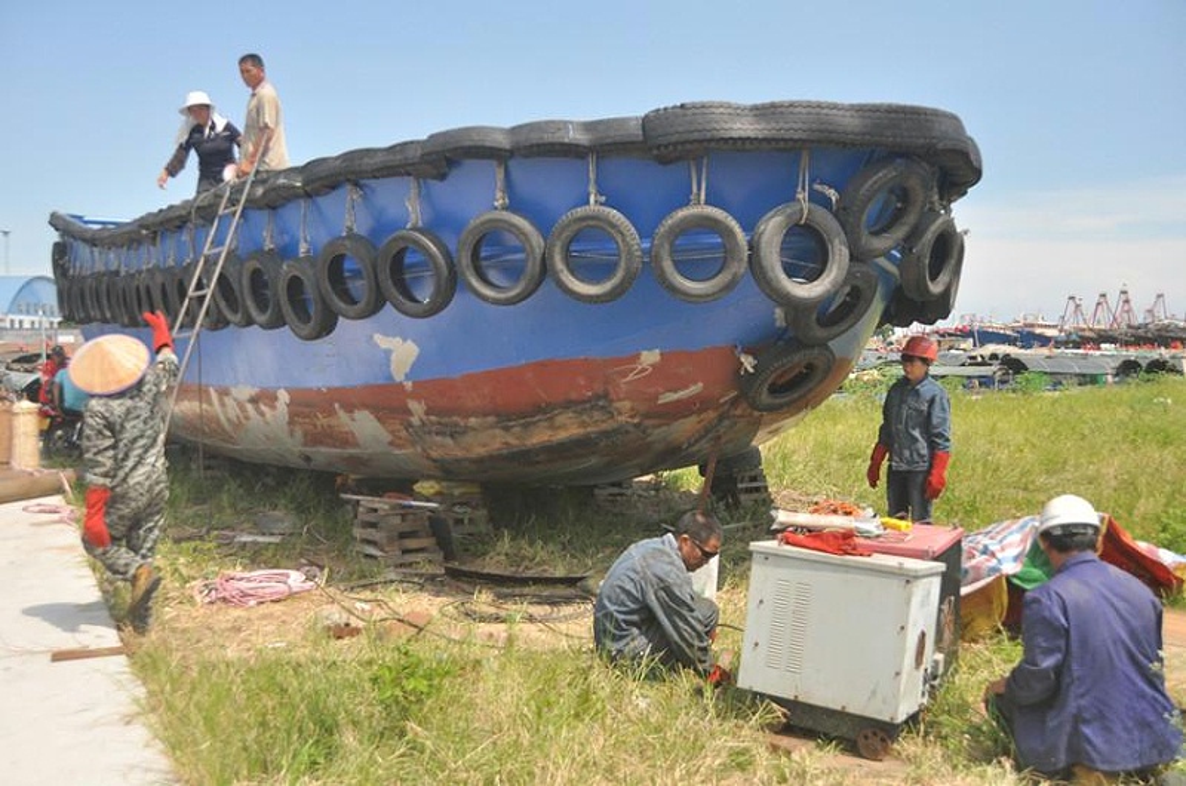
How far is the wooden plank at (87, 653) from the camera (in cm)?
422.3
